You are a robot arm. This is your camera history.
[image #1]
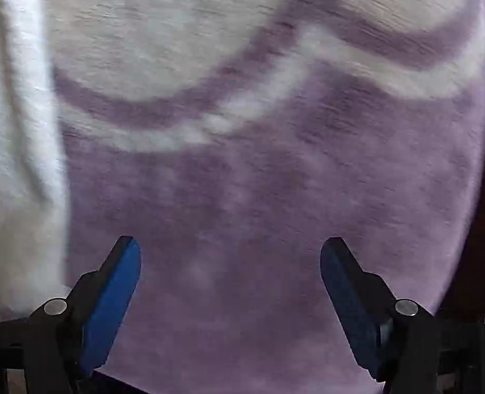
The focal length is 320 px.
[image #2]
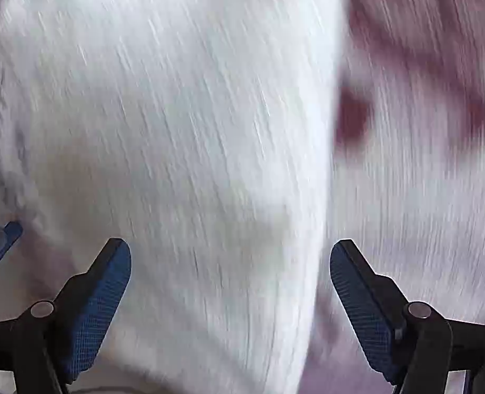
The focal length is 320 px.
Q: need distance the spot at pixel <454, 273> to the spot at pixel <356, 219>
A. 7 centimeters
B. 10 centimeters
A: B
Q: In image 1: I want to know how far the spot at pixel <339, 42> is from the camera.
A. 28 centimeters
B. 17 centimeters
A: B
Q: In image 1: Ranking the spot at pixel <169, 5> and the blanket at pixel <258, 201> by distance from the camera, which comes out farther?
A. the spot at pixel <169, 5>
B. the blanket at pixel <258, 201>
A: B
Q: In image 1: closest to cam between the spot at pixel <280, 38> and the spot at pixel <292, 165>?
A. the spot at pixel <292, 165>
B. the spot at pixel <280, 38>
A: B
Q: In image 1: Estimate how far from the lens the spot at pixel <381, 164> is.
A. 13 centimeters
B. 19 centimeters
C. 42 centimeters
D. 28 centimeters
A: B
